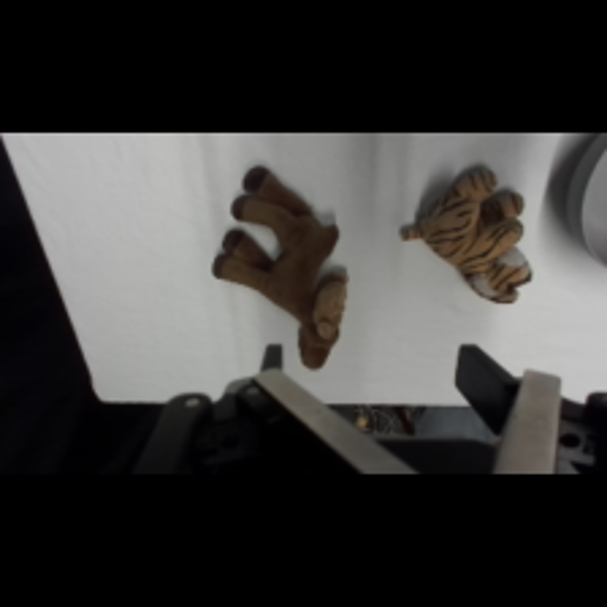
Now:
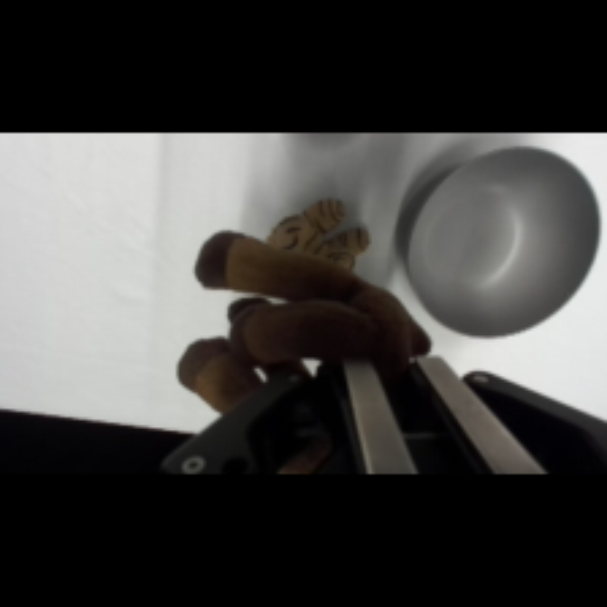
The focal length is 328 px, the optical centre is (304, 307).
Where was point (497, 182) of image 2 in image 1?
out of view
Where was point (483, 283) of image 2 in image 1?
out of view
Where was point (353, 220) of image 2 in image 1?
[500, 185]
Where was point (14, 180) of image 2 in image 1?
[186, 214]
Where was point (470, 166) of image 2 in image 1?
out of view
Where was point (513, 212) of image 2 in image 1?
out of view
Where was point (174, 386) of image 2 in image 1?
[333, 366]
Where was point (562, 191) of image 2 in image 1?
out of view
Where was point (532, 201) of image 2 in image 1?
out of view
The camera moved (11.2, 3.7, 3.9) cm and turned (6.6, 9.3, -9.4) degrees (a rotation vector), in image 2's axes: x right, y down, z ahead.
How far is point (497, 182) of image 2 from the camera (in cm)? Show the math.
Match in image 1: out of view, so can't triangulate
Depth by eye: about 33.4 cm
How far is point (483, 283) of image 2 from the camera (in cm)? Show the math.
Match in image 1: out of view, so can't triangulate
Depth by eye: about 37.1 cm
